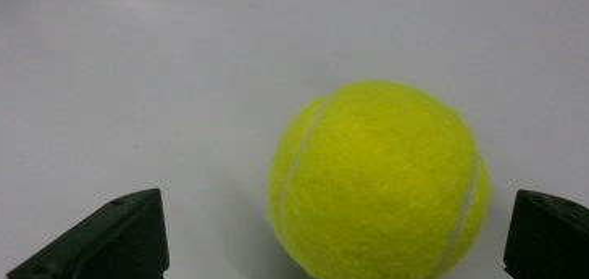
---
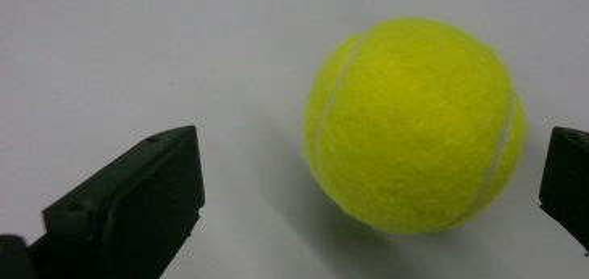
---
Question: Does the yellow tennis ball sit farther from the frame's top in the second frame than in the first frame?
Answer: No.

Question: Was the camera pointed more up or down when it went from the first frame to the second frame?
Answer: Down.

